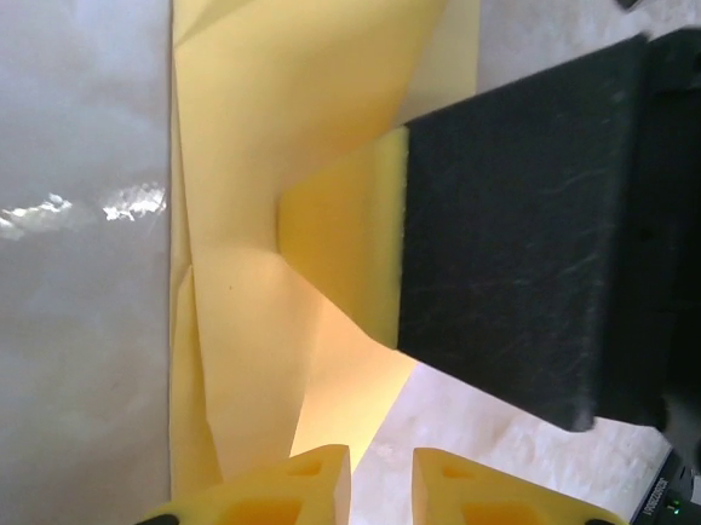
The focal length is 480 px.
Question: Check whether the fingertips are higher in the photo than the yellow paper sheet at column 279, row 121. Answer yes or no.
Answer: no

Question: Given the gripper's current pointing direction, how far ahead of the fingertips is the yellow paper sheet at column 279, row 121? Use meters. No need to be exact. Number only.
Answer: 0.04

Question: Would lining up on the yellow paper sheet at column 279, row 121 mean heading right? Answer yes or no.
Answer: no

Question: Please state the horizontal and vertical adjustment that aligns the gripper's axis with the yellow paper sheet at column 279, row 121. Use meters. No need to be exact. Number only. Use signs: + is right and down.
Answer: [-0.02, -0.06]

